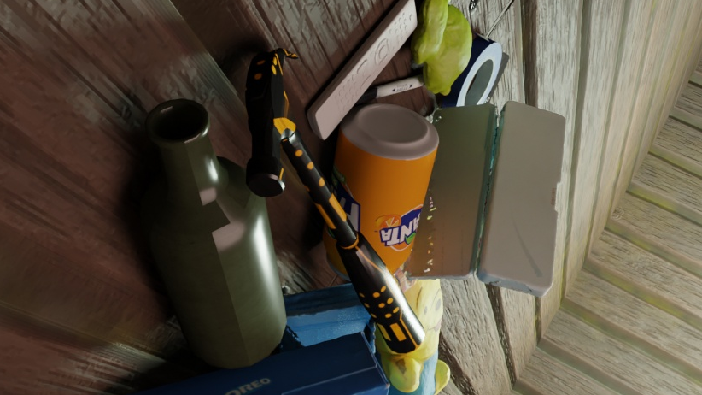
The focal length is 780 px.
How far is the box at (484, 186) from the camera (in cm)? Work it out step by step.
Opposite edges: (512, 101), (486, 284)
Physical span across the line of sight ~ 17.2 cm
Apparent span = sqrt((512 - 486)**2 + (284 - 101)**2) = 185 px
Distance from the camera = focal length * physical span / apparent span = 780 * 17.2 / 185 = 72.5 cm
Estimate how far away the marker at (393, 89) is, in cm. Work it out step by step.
Opposite edges: (355, 103), (423, 83)
Physical span across the line of sight ~ 6.1 cm
Apparent span = sqrt((423 - 355)**2 + (103 - 83)**2) = 71 px
Distance from the camera = focal length * physical span / apparent span = 780 * 6.1 / 71 = 67.0 cm
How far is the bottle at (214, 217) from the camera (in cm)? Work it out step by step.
Opposite edges: (183, 99), (232, 369)
Physical span across the line of sight ~ 16.4 cm
Apparent span = sqrt((232 - 183)**2 + (369 - 99)**2) = 274 px
Distance from the camera = focal length * physical span / apparent span = 780 * 16.4 / 274 = 46.7 cm
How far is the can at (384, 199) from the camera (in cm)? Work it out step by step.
Opposite edges: (425, 117), (387, 267)
Physical span across the line of sight ~ 12.8 cm
Apparent span = sqrt((425 - 387)**2 + (267 - 117)**2) = 155 px
Distance from the camera = focal length * physical span / apparent span = 780 * 12.8 / 155 = 64.4 cm
